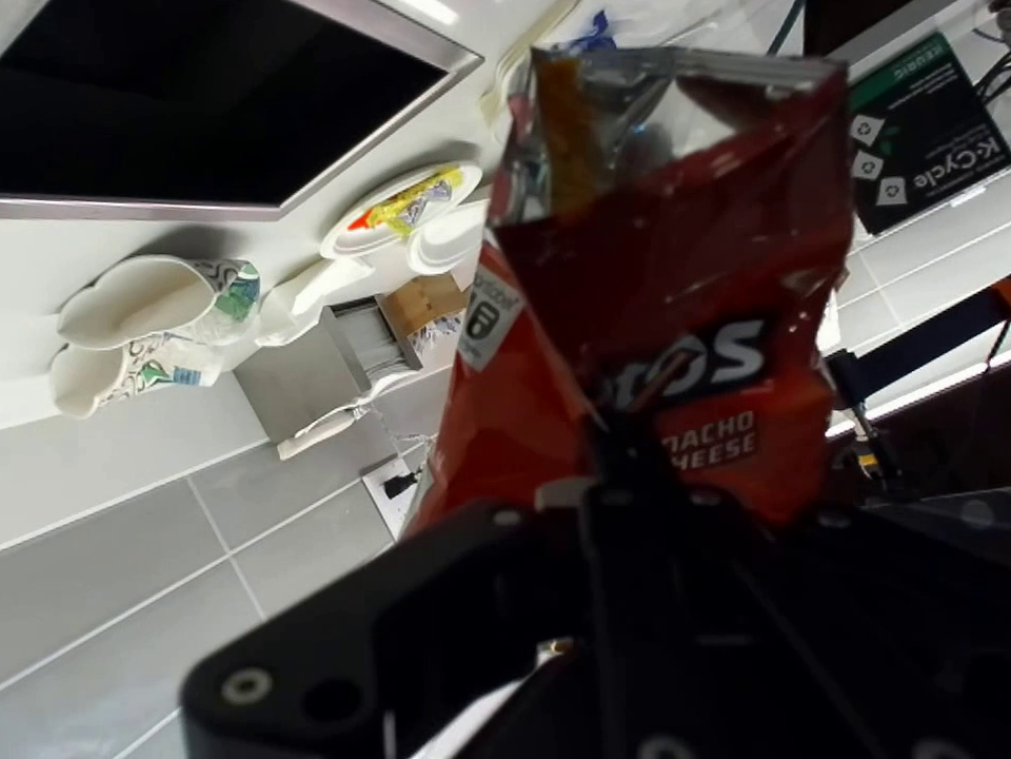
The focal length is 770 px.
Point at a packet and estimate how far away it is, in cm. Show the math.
Position in the image: (673, 209)
Edge pixels: (476, 280), (821, 318)
Size in the image = √((821 - 476)² + (318 - 280)²) = 347 px
Physical size ≈ 6.7 cm
Distance from the camera = focal length · physical size / size in the image = 770 · 6.7 / 347 = 14.9 cm
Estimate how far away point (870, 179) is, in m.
1.42
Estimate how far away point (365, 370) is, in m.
0.91
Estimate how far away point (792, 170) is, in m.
0.14
